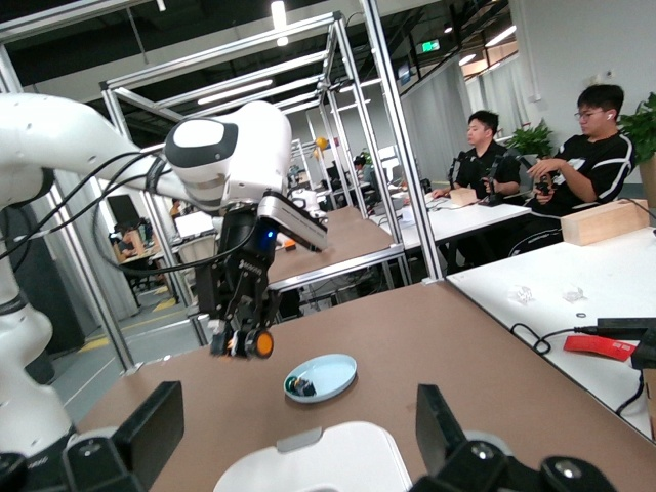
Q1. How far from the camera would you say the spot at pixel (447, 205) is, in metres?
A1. 2.895m

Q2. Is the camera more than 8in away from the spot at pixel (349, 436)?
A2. Yes

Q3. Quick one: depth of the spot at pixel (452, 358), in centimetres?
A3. 91.6cm

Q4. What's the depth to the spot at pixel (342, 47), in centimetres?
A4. 192.6cm

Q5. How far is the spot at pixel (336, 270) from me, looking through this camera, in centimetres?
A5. 210.4cm

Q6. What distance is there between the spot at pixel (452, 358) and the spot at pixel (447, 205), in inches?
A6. 84.1in

